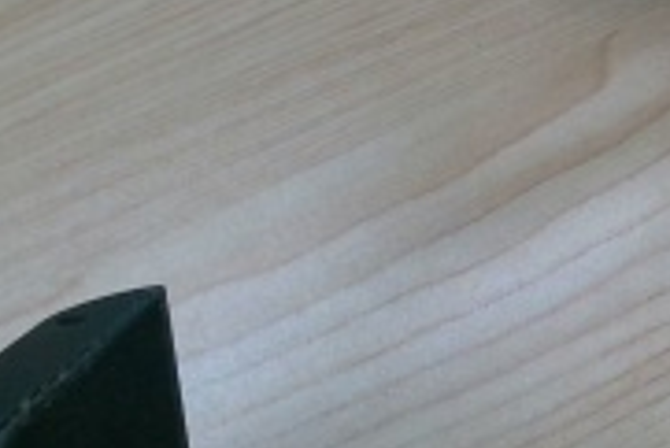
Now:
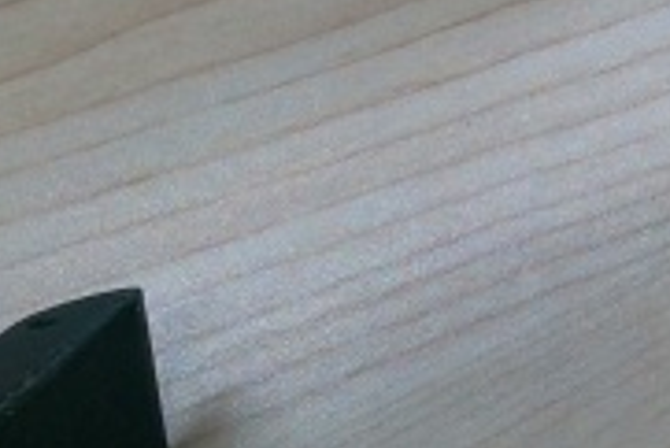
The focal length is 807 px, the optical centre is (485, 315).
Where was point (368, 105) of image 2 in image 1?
[311, 382]
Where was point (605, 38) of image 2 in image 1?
[485, 315]
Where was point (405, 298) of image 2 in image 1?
out of view
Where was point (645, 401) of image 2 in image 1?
out of view
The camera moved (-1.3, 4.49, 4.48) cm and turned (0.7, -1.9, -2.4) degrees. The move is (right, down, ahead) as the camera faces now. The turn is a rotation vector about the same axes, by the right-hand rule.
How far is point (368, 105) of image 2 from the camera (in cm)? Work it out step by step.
In image 1: (311, 382)
Lens distortion: small
Without the rotation = (311, 382) rotated by (-0.7, 1.9, 2.4) degrees = (336, 385)
Shift in y = 385 - 105 = 280 px
Pixels from centre = 385 - 315 = 70 px
Depth = (focal length × move down - pixels from centre × move ahead) / shift = (807 × 4.49 - 70 × 4.48) / 280 = (3623.43 - 313.6) / 280 = 3309.83 / 280 = 11.8 cm
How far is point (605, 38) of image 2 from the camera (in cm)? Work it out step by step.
In image 1: (485, 315)
Lens distortion: small
Without the rotation = (485, 315) rotated by (-0.7, 1.9, 2.4) degrees = (512, 325)
Shift in y = 325 - 38 = 287 px
Pixels from centre = 325 - 315 = 10 px
Depth = (focal length × move down - pixels from centre × move ahead) / shift = (807 × 4.49 - 10 × 4.48) / 287 = (3623.43 - 44.8) / 287 = 3578.63 / 287 = 12.5 cm
